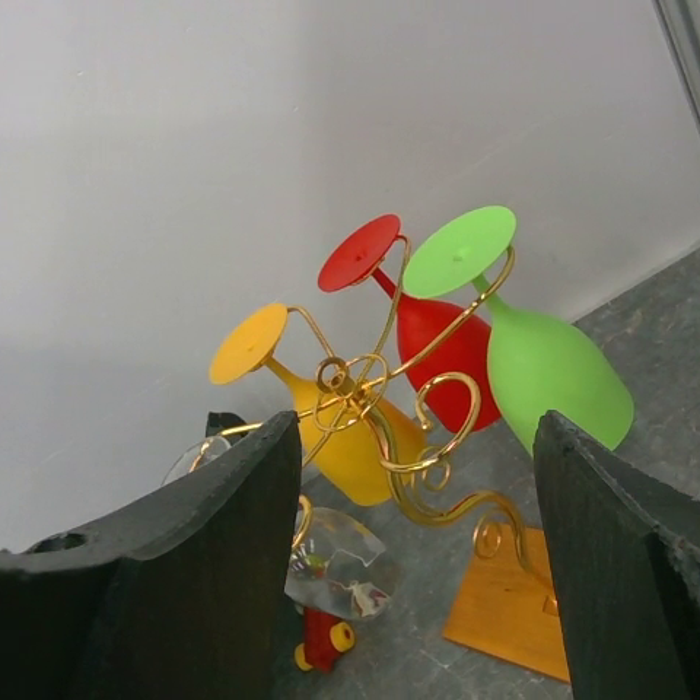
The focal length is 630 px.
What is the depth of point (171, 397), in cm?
80.8
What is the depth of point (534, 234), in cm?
74.3
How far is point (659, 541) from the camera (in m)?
0.074
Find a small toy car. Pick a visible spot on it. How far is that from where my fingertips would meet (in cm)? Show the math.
Where the fingertips would meet: pixel (417, 423), depth ≈ 15.0 cm
Small toy car: pixel (325, 630), depth ≈ 65.6 cm
Ahead = object depth − fingertip depth = 65.6 − 15.0 = 50.6 cm
Right of the fingertips ≈ -10.1 cm
Down from the fingertips ≈ 27.4 cm
Distance = √(ahead² + right² + down²) = √(50.6² + (-10.1)² + 27.4²) = 58.4 cm
